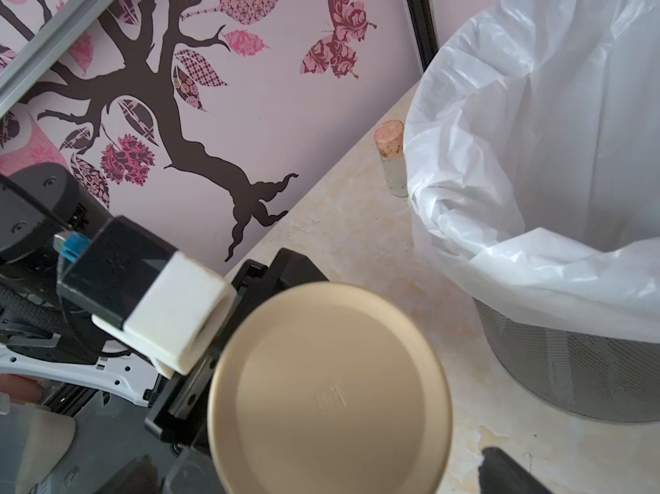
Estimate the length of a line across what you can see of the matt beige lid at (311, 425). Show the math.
True span: about 7.7 cm
Endpoints: (213, 456), (446, 383)
Span in pixels = sqrt((446 - 213)^2 + (456 - 383)^2) = 244 px
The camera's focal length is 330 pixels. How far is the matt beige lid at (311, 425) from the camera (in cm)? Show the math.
Depth = focal length * true span / span in pixels = 330 * 7.7 / 244 = 10.4 cm
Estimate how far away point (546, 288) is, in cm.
14.5
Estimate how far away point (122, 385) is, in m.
0.380
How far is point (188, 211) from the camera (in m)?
0.693
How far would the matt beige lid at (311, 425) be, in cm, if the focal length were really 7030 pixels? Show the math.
Depth = focal length * true span / span in pixels = 7030 * 7.7 / 244 = 221.8 cm
